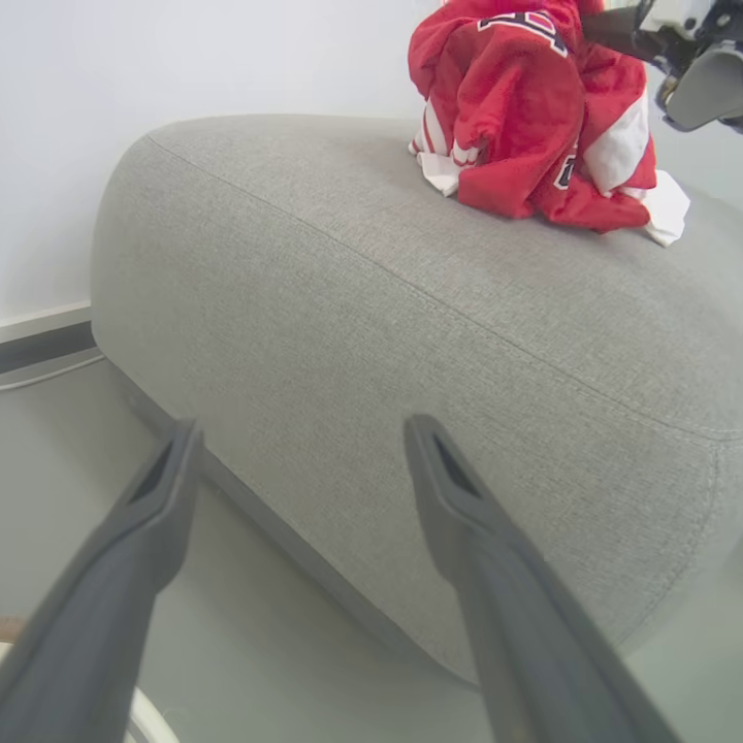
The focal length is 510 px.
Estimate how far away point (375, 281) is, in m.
0.324
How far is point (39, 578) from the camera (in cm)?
44.9
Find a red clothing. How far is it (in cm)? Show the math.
Location: (529, 115)
Edge pixels: (421, 123), (648, 123)
Size in pixels = 648 - 421 = 227 px
Physical size: about 16.6 cm
Distance = focal length * physical size / size in pixels = 510 * 16.6 / 227 = 37.3 cm
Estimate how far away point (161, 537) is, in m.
0.082
